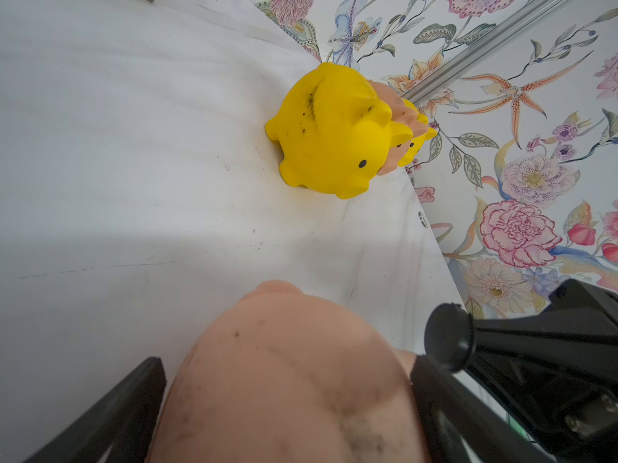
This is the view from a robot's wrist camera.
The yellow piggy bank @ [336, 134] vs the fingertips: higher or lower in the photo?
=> The yellow piggy bank @ [336, 134] is higher in the photo.
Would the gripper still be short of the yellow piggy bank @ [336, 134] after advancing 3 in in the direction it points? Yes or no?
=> yes
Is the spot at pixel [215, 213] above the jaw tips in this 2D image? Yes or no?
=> Yes.
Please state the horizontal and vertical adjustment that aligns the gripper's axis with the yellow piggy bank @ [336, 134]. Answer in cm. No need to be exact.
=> It's 4 cm right and 6 cm up.
